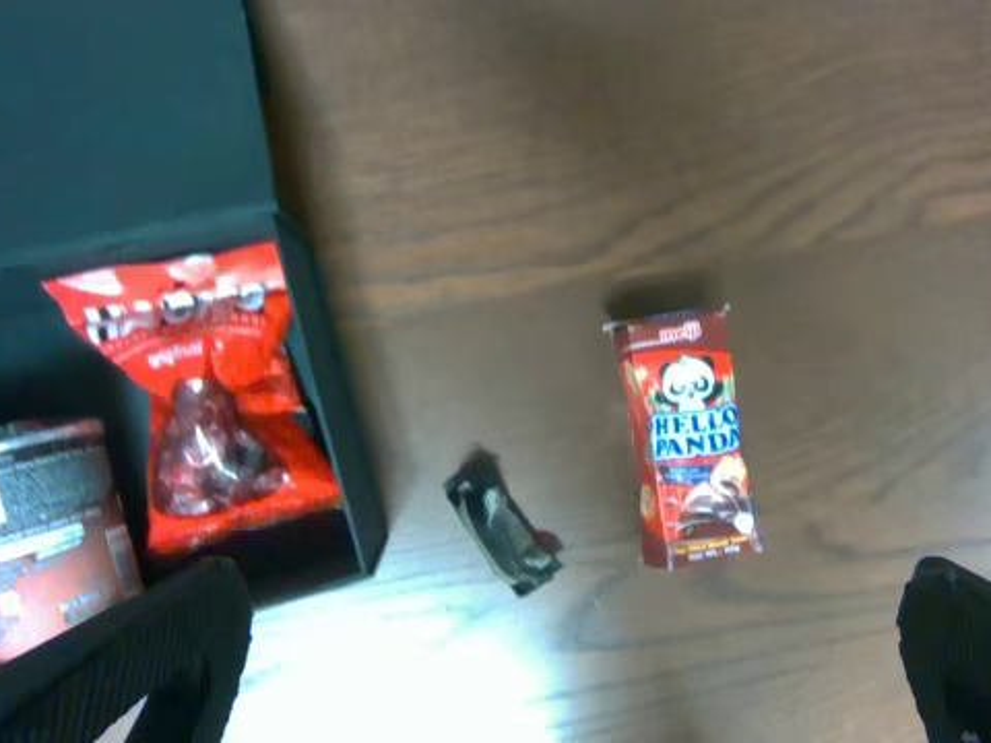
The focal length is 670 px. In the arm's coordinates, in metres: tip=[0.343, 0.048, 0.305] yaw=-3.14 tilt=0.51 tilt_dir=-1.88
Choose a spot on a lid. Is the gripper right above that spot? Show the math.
Lid: at (93, 131)
Spot straight below the gripper: (486, 455)
Gap right in the image ~ -0.191 m
Gap up in the image ~ 0.159 m
Image right, in the arm's axes = (cos(yaw), sin(yaw)) = (cos(-3.14), sin(-3.14)) = (-1.000, -0.002)
Image up, in the arm's axes = (-sin(yaw), cos(yaw)) = (0.002, -1.000)
Move = gap right * image right + gap up * image up = -0.191 * (-1.000, -0.002) + 0.159 * (0.002, -1.000) = (0.191, -0.159) m
Goal = tip + move = (0.343, 0.048) + (0.191, -0.159) = (0.534, -0.111) m
Distance to move = sqrt(0.191**2 + (-0.159)**2) = 0.249 m
Lined up (within 0.02 m)? 0.249 >= 0.02, so no
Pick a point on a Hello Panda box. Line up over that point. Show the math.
Hello Panda box: at (672, 347)
Spot straight below the gripper: (486, 455)
Gap right in the image ~ 0.100 m
Gap up in the image ~ 0.063 m
Image right, in the arm's axes = (cos(yaw), sin(yaw)) = (cos(-3.14), sin(-3.14)) = (-1.000, -0.002)
Image up, in the arm's axes = (-sin(yaw), cos(yaw)) = (0.002, -1.000)
Move = gap right * image right + gap up * image up = 0.100 * (-1.000, -0.002) + 0.063 * (0.002, -1.000) = (-0.100, -0.063) m
Goal = tip + move = (0.343, 0.048) + (-0.100, -0.063) = (0.243, -0.015) m
Distance to move = sqrt((-0.100)**2 + (-0.063)**2) = 0.118 m
Lined up already (within 0.02 m)? 0.118 >= 0.02, so no
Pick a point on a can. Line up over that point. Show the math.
Can: at (21, 496)
Spot straight below the gripper: (486, 455)
Gap right in the image ~ -0.216 m
Gap up in the image ~ -0.014 m
Image right, in the arm's axes = (cos(yaw), sin(yaw)) = (cos(-3.14), sin(-3.14)) = (-1.000, -0.002)
Image up, in the arm's axes = (-sin(yaw), cos(yaw)) = (0.002, -1.000)
Move = gap right * image right + gap up * image up = -0.216 * (-1.000, -0.002) + (-0.014) * (0.002, -1.000) = (0.216, 0.014) m
Goal = tip + move = (0.343, 0.048) + (0.216, 0.014) = (0.559, 0.062) m
Distance to move = sqrt(0.216**2 + 0.014**2) = 0.216 m
Lined up already (within 0.02 m)? 0.216 >= 0.02, so no
